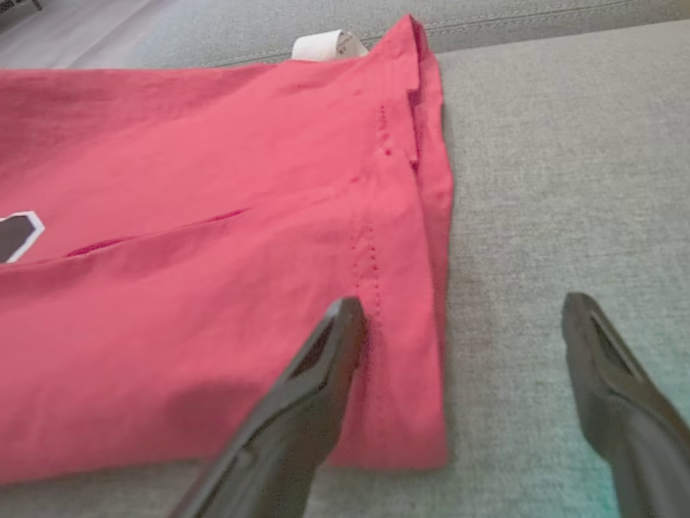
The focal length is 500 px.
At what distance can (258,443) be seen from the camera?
75mm

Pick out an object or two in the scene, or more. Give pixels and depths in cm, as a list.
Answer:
- garment (115, 292): 15.7 cm

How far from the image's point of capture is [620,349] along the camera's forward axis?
8.0 cm

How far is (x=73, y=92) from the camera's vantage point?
0.271 meters

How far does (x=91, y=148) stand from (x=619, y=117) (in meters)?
0.224

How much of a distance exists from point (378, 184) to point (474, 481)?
91 mm

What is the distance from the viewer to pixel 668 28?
0.229 m

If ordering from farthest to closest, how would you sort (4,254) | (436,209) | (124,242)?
(4,254)
(124,242)
(436,209)

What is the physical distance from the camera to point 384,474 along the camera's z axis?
0.325ft

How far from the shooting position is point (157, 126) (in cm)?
25.1

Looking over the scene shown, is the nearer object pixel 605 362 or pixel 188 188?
pixel 605 362

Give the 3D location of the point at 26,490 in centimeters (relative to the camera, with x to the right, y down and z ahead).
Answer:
(-7.1, 5.2, 12.6)

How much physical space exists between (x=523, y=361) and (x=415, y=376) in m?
0.025

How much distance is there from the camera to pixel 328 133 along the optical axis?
20.0cm

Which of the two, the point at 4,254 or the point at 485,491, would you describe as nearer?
the point at 485,491

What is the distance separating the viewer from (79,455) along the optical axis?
11.9 cm

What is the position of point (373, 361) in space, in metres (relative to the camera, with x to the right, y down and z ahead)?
(0.006, 0.022, 0.109)

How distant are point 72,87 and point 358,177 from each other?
0.179m
